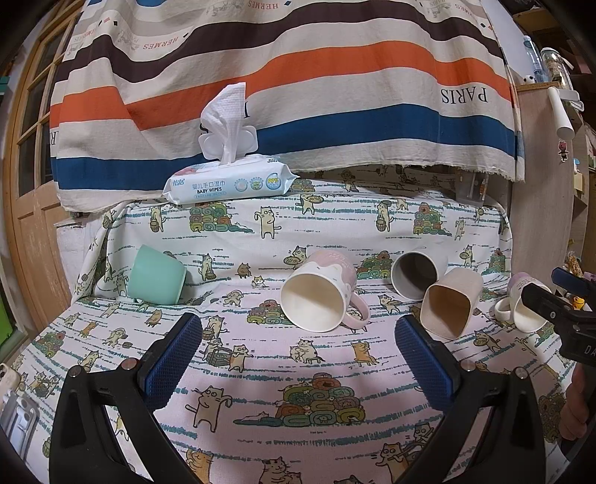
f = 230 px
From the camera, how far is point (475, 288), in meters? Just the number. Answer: 0.227
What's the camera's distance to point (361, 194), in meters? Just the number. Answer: 0.397
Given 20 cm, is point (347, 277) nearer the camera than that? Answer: No.
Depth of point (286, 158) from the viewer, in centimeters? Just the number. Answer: 42.8
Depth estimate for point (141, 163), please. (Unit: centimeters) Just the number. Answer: 33.8
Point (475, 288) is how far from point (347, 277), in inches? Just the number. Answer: 7.0
